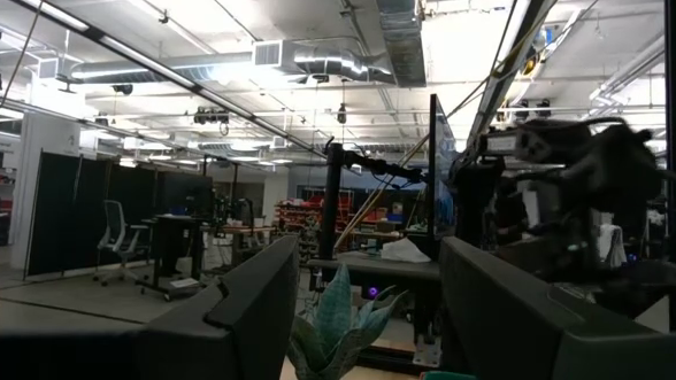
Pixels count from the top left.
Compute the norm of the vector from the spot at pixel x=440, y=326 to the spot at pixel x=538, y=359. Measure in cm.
86.1
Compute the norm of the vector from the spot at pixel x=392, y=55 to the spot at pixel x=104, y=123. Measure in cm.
418.0
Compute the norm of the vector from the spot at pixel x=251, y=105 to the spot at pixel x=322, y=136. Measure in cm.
110.9
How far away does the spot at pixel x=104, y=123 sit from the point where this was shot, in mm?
5158
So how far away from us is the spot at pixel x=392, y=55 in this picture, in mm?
3402
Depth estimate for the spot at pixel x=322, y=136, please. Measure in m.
5.496
